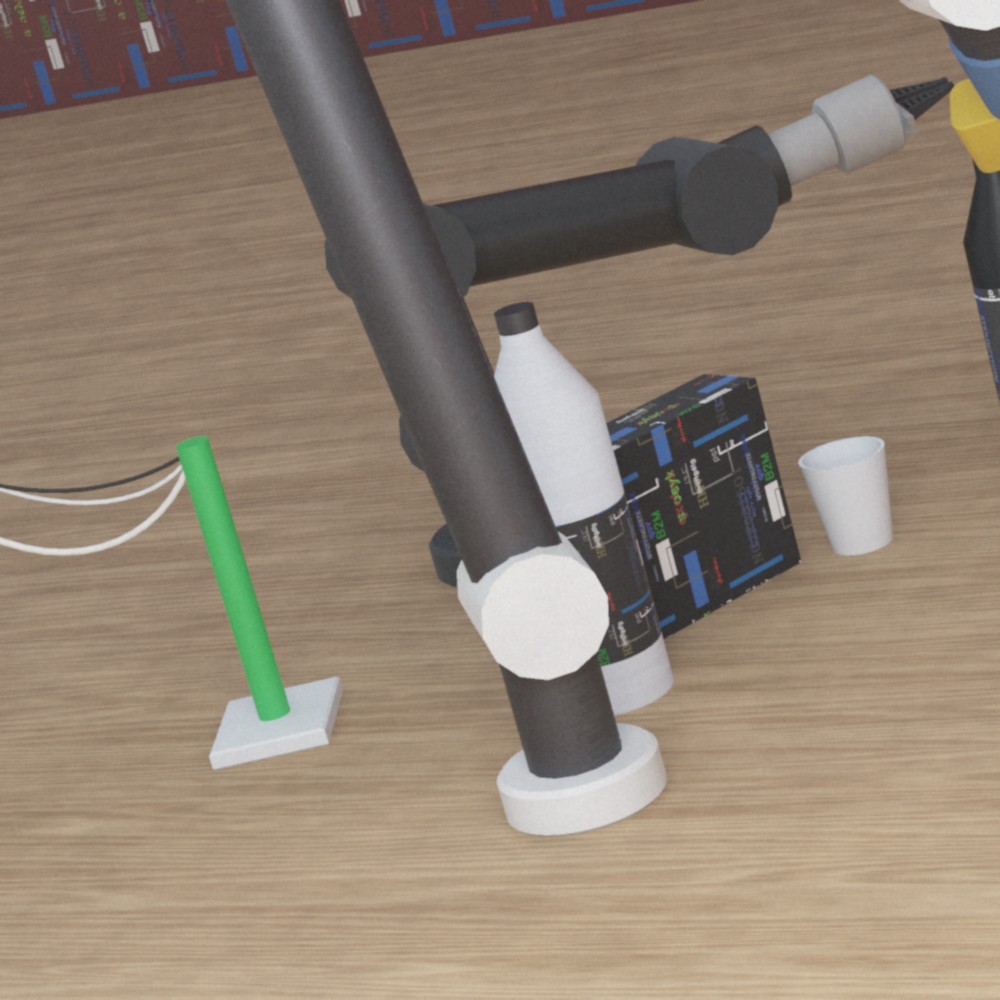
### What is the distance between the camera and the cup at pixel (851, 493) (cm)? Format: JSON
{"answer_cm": 265}

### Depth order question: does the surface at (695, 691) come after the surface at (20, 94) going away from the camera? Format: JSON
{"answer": false}

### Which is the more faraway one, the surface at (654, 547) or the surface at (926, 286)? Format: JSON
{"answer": "surface at (926, 286)"}

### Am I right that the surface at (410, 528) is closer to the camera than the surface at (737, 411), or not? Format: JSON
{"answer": false}

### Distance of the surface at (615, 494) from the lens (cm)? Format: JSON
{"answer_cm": 246}

